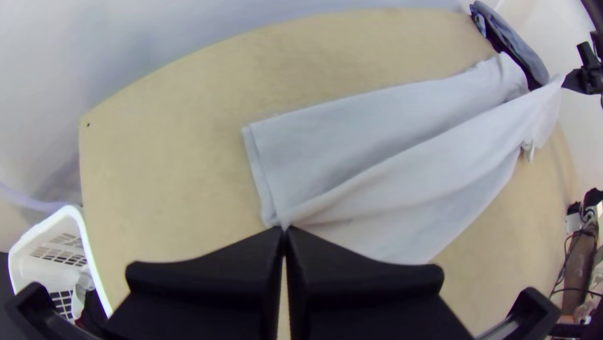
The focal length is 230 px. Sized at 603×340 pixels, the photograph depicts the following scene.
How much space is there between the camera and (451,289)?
21.4 centimetres

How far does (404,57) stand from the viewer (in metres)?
0.31

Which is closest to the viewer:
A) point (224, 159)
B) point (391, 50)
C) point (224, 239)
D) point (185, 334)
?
point (185, 334)

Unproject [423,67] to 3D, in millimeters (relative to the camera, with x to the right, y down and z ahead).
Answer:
(203, -165, 308)

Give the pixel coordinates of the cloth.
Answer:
(406, 180)

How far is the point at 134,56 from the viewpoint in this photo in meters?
0.27

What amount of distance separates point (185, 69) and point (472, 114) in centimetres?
44.7

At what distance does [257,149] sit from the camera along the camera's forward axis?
0.24 m

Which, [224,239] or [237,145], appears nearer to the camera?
[224,239]

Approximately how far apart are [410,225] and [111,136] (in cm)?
38.0

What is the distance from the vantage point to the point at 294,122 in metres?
0.26

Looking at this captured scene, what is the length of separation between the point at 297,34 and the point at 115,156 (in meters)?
0.31

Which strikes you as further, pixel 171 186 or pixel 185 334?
pixel 171 186

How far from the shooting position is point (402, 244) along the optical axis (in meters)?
0.20

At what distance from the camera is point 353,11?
334 mm

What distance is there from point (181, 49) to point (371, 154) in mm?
357

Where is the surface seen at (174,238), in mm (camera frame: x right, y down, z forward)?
(-133, 73, 207)

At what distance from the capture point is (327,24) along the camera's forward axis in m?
0.31
